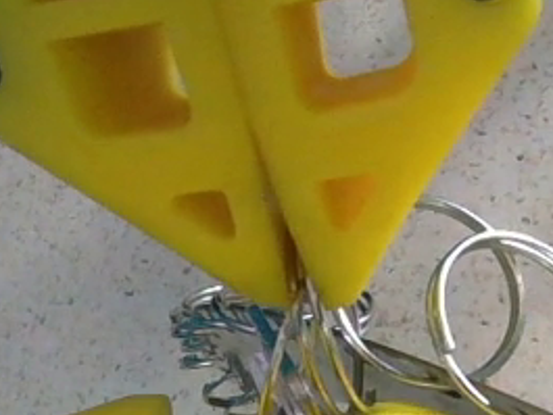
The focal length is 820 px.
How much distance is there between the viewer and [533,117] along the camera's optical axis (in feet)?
0.956

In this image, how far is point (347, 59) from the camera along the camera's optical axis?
0.364 m

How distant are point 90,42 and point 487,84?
33 millimetres

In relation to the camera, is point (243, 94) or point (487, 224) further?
point (487, 224)

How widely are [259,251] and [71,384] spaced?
0.296 m

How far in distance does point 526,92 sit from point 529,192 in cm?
4.3

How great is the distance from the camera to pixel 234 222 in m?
0.075

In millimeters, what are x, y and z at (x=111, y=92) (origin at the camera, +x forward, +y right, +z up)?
(70, -14, 10)

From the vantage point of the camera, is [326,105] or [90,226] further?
[90,226]

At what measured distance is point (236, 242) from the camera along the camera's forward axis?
0.075 meters

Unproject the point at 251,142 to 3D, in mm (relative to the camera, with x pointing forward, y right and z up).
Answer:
(69, -2, 6)

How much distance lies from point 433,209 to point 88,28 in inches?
9.06

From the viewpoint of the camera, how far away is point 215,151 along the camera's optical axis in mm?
69

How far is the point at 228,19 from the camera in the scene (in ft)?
0.205

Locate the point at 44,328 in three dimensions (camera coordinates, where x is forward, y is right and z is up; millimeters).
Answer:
(379, -108, -56)

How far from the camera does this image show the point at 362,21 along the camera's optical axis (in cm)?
37.2

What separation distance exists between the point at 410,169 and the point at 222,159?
1.6 centimetres

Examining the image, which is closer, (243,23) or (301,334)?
(243,23)

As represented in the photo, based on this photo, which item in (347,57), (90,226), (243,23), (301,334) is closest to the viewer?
(243,23)

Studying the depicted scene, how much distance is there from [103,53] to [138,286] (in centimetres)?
29.8

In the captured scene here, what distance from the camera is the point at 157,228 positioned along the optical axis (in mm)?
74

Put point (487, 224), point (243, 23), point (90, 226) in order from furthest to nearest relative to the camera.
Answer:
point (90, 226), point (487, 224), point (243, 23)

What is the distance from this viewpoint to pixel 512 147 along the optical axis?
0.952ft
